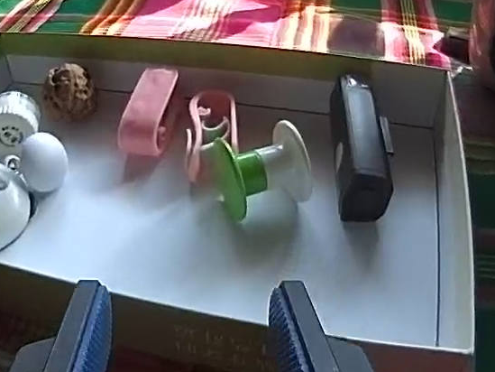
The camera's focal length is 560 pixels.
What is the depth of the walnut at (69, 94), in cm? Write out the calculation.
Real span ≈ 2.8 cm
Edges: (69, 63), (69, 120)
Span in the image = 120 − 63 = 57 px
Distance = focal length × real span / span in the image = 560 × 2.8 / 57 = 27.5 cm
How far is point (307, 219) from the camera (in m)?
0.219
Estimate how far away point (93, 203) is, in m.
0.237
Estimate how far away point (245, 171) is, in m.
0.203
